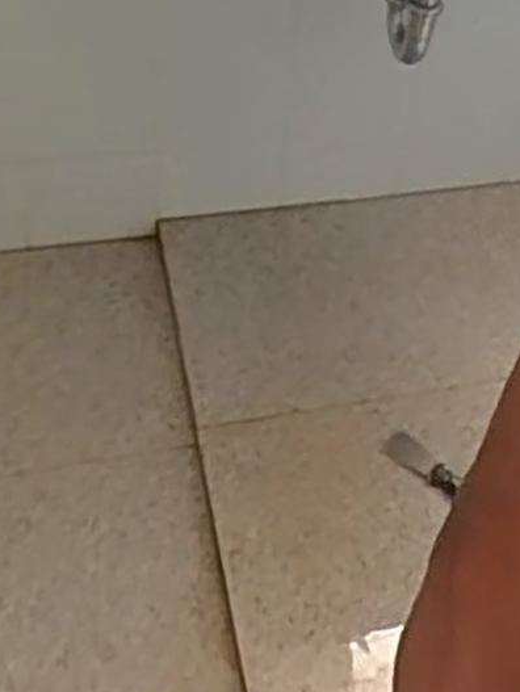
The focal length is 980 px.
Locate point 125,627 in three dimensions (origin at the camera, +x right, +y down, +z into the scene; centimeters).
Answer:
(-15.6, 32.8, 122.4)

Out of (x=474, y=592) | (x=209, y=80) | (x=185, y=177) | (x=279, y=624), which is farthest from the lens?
(x=185, y=177)

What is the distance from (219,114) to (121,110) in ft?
0.462

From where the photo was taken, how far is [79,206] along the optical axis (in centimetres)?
158.3

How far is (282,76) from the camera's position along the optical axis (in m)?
1.359

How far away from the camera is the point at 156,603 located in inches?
49.33

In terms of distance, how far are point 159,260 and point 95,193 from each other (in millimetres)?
147

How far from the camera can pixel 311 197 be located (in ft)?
5.341

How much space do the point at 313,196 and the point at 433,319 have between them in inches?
12.28

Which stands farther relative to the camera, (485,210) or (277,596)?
(485,210)

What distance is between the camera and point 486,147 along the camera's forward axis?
5.221 feet

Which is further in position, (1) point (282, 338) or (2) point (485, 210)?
(2) point (485, 210)

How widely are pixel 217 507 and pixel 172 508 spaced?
0.075 metres

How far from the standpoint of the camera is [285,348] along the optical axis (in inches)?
56.93

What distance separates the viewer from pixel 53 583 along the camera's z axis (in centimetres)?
126.6

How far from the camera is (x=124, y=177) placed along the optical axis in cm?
153.6

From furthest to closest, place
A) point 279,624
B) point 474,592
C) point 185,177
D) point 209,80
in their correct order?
point 185,177 → point 209,80 → point 279,624 → point 474,592

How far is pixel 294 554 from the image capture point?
125.6 cm

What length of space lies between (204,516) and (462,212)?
2.262 ft

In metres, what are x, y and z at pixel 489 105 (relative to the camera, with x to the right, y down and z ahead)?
(0.366, -0.384, 1.515)

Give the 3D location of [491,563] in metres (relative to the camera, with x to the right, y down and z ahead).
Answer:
(0.084, 0.078, 0.359)

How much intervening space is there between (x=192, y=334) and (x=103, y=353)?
0.134m

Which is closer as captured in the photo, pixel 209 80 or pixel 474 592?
pixel 474 592
